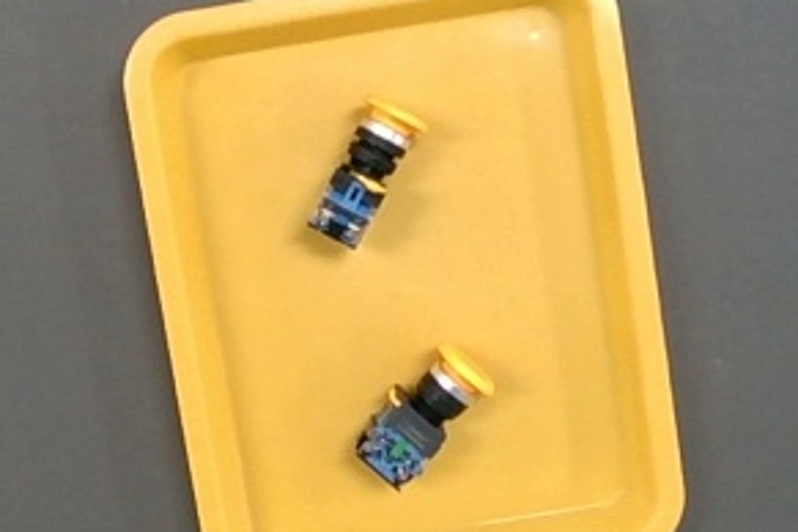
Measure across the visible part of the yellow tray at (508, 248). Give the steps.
Real size ≈ 26.4 cm
Edge pixels: (167, 323), (652, 248)
Size in the image = sqrt((652 - 167)^2 + (323 - 248)^2) = 491 px
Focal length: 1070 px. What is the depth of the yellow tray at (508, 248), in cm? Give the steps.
Distance = focal length * real size / size in the image = 1070 * 26.4 / 491 = 57.5 cm
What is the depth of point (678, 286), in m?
0.596
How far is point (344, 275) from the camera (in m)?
0.598
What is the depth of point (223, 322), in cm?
60.2
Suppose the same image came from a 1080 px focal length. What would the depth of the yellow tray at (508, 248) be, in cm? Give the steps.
Distance = focal length * real size / size in the image = 1080 * 26.4 / 491 = 58.1 cm
